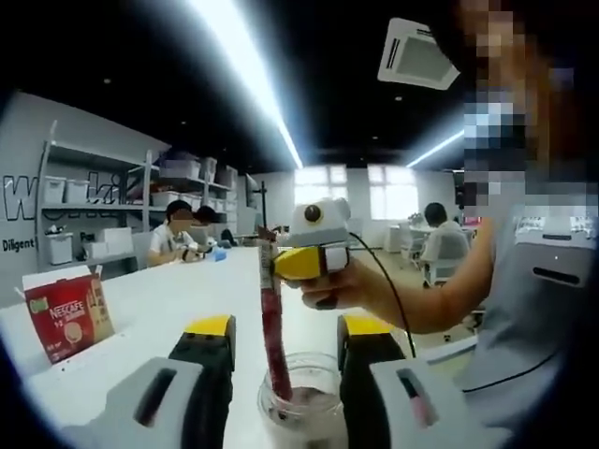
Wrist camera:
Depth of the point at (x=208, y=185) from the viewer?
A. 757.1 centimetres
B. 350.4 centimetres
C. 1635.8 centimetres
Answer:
B
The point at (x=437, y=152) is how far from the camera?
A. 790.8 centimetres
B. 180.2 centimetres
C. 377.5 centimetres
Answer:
C
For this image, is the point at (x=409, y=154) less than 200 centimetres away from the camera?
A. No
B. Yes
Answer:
A
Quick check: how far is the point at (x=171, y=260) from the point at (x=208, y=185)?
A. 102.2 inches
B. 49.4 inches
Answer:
A
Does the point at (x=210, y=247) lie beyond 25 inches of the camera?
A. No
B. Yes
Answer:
B
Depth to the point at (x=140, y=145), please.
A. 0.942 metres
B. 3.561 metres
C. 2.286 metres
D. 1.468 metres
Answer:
C
